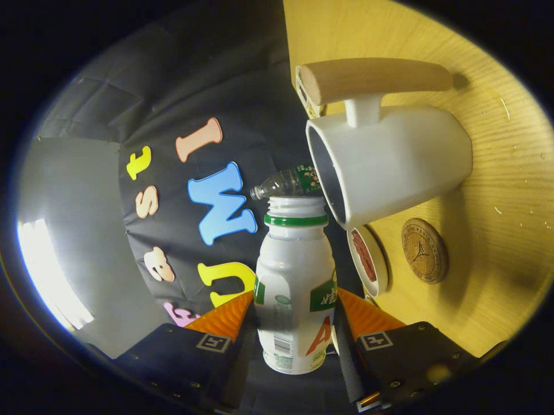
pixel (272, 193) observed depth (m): 0.375
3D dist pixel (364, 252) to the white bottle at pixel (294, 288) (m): 0.341
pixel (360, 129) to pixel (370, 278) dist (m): 0.413
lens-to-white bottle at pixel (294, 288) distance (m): 0.092
